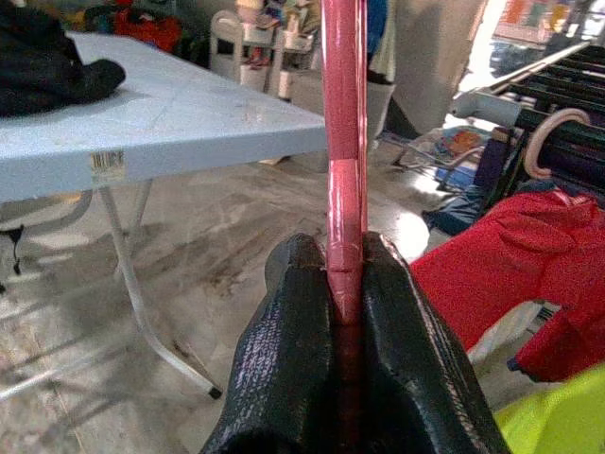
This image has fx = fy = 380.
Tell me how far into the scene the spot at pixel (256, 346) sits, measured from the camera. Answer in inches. about 2.4in
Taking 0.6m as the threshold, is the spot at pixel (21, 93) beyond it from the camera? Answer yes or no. no
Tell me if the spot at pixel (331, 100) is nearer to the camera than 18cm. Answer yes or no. yes
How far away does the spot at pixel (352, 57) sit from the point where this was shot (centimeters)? about 7.7cm
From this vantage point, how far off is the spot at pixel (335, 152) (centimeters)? about 7.8cm
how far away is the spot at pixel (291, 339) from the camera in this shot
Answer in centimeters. about 6.0cm
